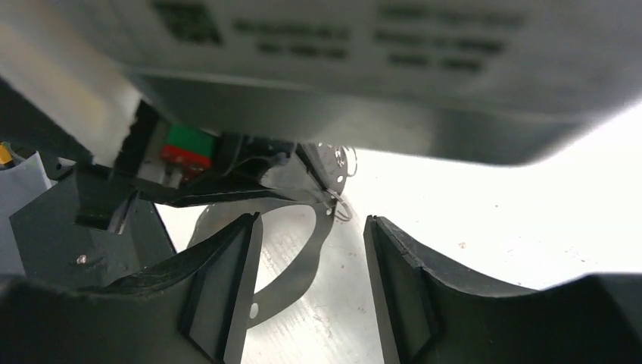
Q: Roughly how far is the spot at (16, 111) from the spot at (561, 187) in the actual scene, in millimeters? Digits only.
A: 293
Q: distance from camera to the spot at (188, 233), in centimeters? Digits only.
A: 28.0
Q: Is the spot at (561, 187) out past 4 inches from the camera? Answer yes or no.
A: yes
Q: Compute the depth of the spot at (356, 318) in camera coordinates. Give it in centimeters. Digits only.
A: 23.7
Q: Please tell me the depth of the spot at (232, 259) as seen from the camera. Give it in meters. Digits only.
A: 0.103
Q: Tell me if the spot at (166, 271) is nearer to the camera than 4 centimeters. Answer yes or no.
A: no
